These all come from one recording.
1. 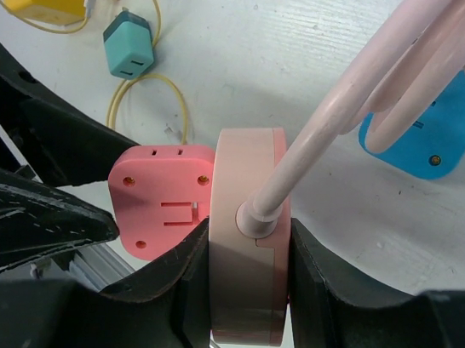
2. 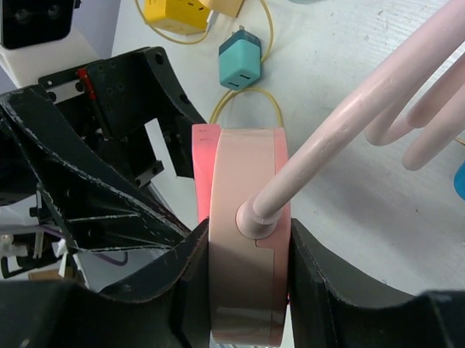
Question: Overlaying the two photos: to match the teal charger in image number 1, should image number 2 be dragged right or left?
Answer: Left

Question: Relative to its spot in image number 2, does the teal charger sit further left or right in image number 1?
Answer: Left

